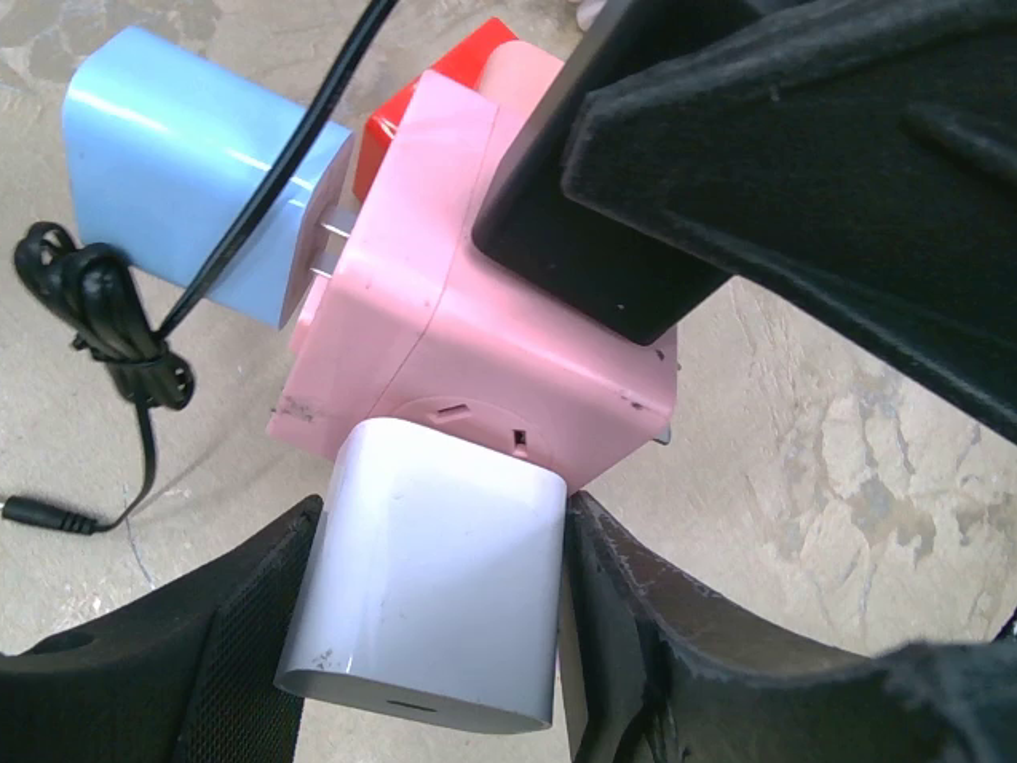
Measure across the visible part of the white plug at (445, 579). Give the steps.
Actual span ~ 4.2 cm
Opposite edges: (311, 548), (557, 605)
Apparent span = sqrt((557 - 311)**2 + (605 - 548)**2) = 253 px
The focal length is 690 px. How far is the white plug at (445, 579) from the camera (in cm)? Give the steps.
Distance from the camera = focal length * actual span / apparent span = 690 * 4.2 / 253 = 11.5 cm
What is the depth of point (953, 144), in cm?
6.5
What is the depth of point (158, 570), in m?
0.22
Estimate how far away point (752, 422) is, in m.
0.29
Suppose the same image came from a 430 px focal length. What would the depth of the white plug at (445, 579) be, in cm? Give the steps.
Distance from the camera = focal length * actual span / apparent span = 430 * 4.2 / 253 = 7.1 cm
